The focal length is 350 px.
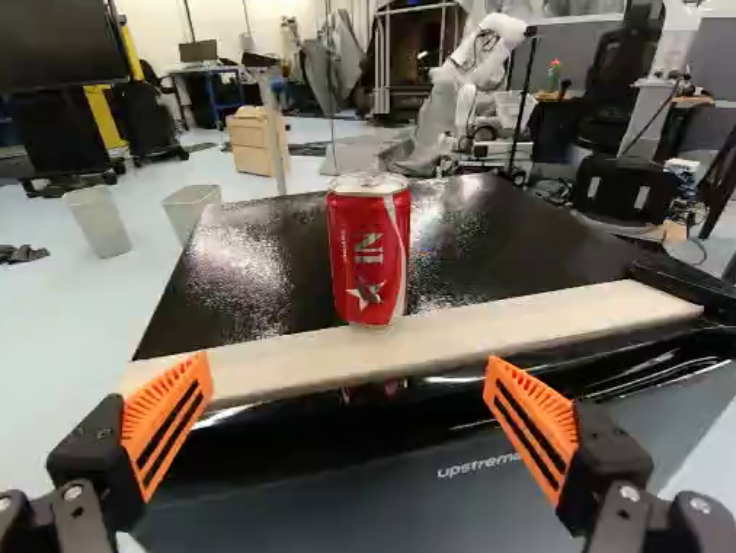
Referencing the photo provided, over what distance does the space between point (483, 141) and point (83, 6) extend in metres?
3.194

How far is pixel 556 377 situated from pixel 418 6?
16.928ft

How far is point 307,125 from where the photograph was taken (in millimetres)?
6245

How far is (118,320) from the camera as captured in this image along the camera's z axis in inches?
62.04

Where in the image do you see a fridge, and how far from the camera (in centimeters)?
(264, 242), 40.1 centimeters

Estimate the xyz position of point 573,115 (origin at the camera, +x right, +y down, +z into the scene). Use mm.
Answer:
(1427, -1115, 2505)

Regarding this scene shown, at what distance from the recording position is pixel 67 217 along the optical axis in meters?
2.815

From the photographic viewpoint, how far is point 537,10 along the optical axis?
2980mm

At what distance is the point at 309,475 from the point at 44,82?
4.158m

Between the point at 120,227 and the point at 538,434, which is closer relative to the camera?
the point at 538,434

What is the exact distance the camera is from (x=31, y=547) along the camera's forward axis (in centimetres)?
9.3

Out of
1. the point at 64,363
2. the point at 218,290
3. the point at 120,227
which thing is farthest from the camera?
the point at 120,227

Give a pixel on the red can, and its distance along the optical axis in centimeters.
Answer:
(370, 248), 22.6 centimeters

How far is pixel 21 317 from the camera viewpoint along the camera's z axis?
1619 mm

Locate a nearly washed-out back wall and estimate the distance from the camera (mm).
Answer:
(287, 8), 6938 mm

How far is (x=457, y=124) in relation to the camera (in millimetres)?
2323

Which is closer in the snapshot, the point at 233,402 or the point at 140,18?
the point at 233,402

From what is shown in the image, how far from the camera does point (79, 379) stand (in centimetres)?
126.7

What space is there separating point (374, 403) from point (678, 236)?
162.1 centimetres

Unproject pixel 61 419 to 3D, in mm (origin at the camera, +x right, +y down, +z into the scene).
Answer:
(-1042, 488, 1110)
